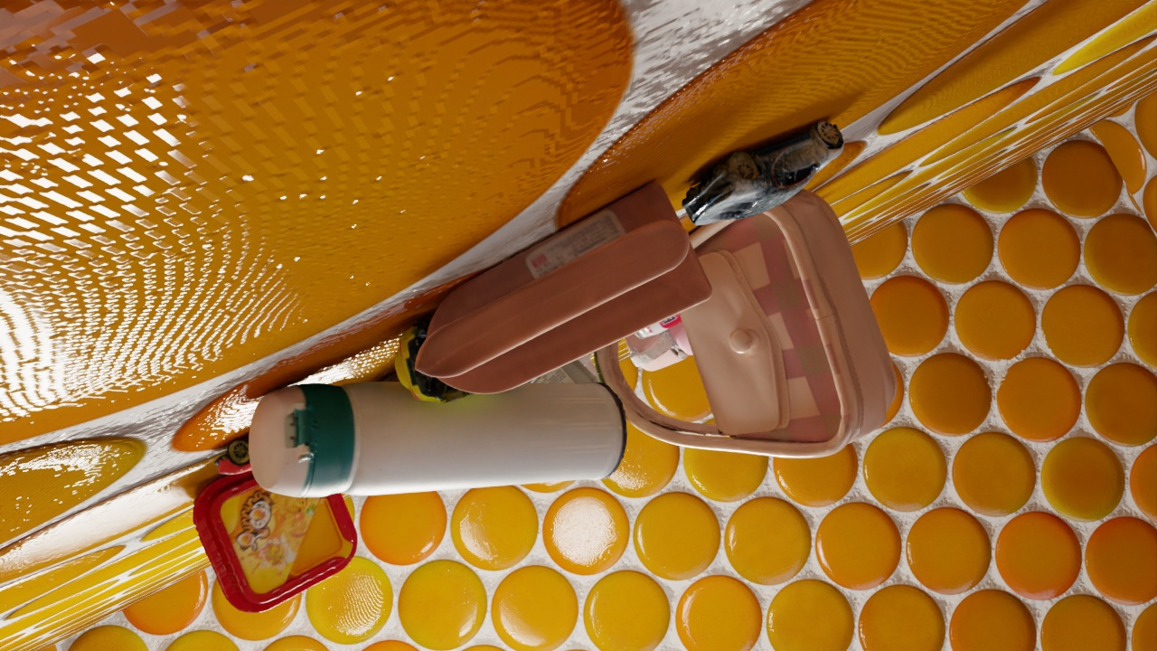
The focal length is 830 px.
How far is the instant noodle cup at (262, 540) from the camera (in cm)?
72.9
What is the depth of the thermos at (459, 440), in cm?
50.3
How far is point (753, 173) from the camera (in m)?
0.446
